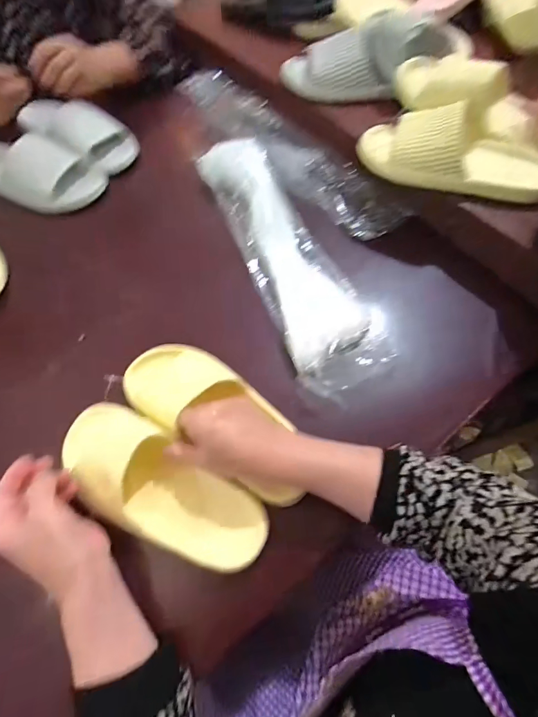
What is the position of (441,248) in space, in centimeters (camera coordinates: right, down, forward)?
(26.3, -16.8, 57.0)

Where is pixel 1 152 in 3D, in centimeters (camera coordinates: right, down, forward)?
(-43.8, -33.8, 61.3)

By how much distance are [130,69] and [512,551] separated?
931 mm

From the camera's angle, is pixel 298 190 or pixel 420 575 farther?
pixel 298 190

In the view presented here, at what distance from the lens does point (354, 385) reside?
1.545 ft

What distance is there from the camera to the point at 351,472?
0.359m

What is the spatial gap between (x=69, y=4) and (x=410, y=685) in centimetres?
121.3

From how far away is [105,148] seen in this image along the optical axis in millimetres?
678

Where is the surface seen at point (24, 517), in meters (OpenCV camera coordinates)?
(-0.208, 0.135, 0.318)

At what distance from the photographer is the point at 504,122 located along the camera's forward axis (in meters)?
0.549

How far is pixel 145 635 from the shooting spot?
322 mm

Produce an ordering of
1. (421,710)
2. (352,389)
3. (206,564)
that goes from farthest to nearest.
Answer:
(352,389), (206,564), (421,710)

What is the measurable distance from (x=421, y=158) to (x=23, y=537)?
2.064 feet

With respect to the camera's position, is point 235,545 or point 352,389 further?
point 352,389

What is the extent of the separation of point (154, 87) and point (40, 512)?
0.863 metres

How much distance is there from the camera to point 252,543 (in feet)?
1.234

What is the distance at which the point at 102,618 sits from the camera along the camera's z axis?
307mm

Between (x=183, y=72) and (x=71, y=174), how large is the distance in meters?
0.375

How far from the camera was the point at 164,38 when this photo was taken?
30.93 inches

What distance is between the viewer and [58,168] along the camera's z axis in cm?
63.5

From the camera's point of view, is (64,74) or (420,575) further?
(64,74)

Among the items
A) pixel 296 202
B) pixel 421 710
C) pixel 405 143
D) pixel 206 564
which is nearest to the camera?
pixel 421 710

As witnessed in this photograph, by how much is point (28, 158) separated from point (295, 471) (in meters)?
0.665
